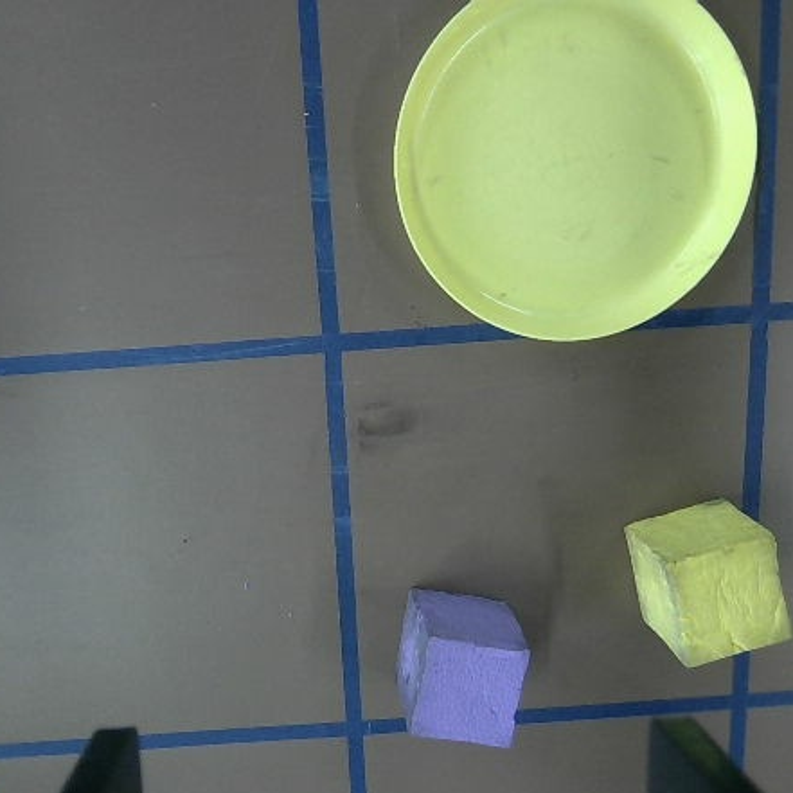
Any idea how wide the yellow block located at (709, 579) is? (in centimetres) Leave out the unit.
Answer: 7.9
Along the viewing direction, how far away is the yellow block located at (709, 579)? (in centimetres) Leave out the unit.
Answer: 42.6
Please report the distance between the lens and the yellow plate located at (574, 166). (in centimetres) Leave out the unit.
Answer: 43.3
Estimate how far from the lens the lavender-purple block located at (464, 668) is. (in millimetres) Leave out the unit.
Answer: 431
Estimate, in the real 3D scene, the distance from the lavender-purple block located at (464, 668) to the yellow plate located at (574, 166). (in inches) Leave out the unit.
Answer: 10.5
